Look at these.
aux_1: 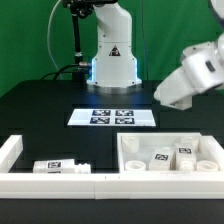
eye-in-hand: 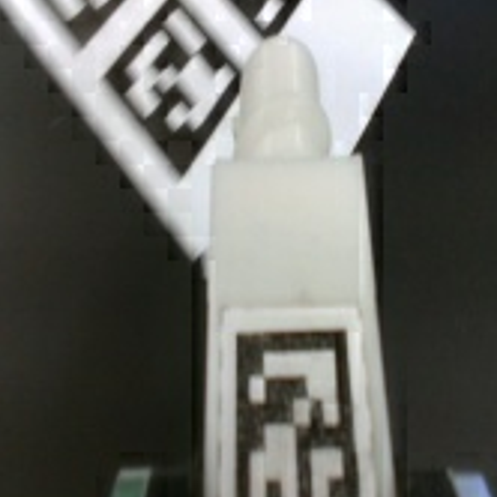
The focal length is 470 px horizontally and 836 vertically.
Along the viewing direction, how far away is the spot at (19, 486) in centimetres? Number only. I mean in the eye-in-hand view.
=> 17.0
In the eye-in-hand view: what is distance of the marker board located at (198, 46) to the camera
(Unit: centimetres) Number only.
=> 23.1
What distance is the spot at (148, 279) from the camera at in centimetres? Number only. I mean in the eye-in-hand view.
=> 19.5
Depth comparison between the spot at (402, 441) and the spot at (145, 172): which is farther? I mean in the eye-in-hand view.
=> spot at (145, 172)
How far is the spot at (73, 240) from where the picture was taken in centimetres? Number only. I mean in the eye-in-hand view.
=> 19.8
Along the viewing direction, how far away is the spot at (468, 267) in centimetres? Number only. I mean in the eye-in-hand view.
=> 20.4
